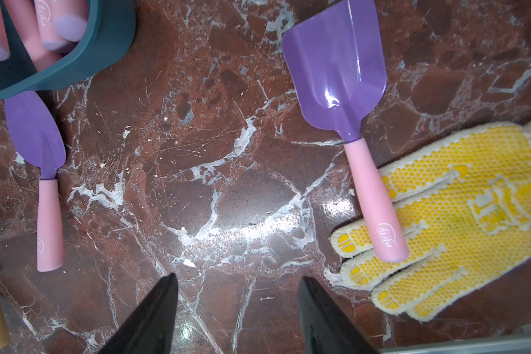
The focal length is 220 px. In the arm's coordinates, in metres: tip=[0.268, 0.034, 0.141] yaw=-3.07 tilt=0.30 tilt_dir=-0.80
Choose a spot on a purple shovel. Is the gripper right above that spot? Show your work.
Purple shovel: at (339, 67)
Where the gripper would land: (263, 181)
Error right in the image ≈ 0.059 m
Error up in the image ≈ 0.101 m
Image right, in the arm's axes = (cos(yaw), sin(yaw)) = (cos(-3.07), sin(-3.07)) = (-0.997, -0.072)
Image up, in the arm's axes = (-sin(yaw), cos(yaw)) = (0.072, -0.997)
Move = error right × image right + error up × image up = 0.059 × (-0.997, -0.072) + 0.101 × (0.072, -0.997) = (-0.052, -0.105) m
Goal = tip + move = (0.268, 0.034) + (-0.052, -0.105) = (0.216, -0.071) m
Distance to move = √((-0.052)² + (-0.105)²) = 0.117 m
Lined up (within 0.02 m)? 0.117 ≥ 0.02, so no
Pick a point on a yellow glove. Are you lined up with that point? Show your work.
Yellow glove: at (469, 201)
Where the gripper would land: (263, 181)
Error right in the image ≈ 0.173 m
Error up in the image ≈ 0.000 m
Image right, in the arm's axes = (cos(yaw), sin(yaw)) = (cos(-3.07), sin(-3.07)) = (-0.997, -0.072)
Image up, in the arm's axes = (-sin(yaw), cos(yaw)) = (0.072, -0.997)
Move = error right × image right + error up × image up = 0.173 × (-0.997, -0.072) + 0.000 × (0.072, -0.997) = (-0.172, -0.012) m
Goal = tip + move = (0.268, 0.034) + (-0.172, -0.012) = (0.096, 0.022) m
Distance to move = √((-0.172)² + (-0.012)²) = 0.172 m
Lined up (within 0.02 m)? 0.172 ≥ 0.02, so no
